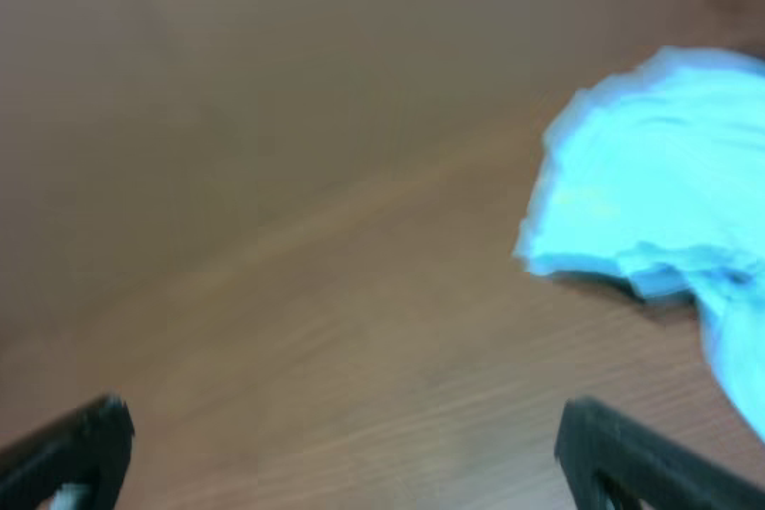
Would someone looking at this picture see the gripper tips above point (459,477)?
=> yes
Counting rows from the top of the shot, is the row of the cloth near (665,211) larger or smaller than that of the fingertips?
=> smaller
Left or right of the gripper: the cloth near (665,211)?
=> right
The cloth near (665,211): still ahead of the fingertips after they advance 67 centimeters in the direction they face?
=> no
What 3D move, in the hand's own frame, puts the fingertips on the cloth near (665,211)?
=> right by 28.1 centimeters, then down by 6.2 centimeters, then forward by 31.2 centimeters
